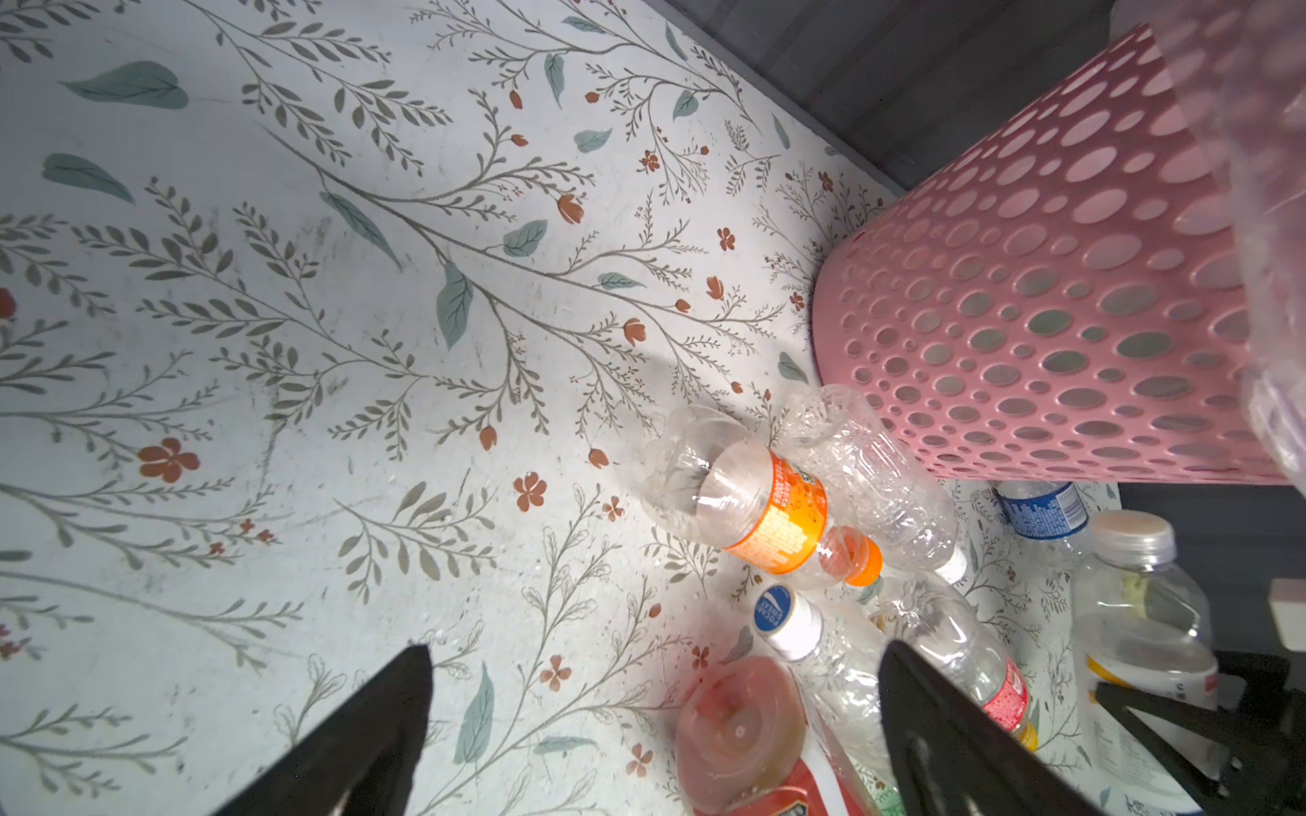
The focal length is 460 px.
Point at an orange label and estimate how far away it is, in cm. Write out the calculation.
Pixel: (786, 534)
Endpoints: (761, 569), (806, 474)
Size in pixels = √((806 − 761)² + (569 − 474)²) = 105 px
Physical size ≈ 5.1 cm
Depth = focal length × physical size ÷ size in pixels = 460 × 5.1 ÷ 105 = 22.3 cm
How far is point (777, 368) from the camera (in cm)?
32.8
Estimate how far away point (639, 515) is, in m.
0.250
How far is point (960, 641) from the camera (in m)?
0.287
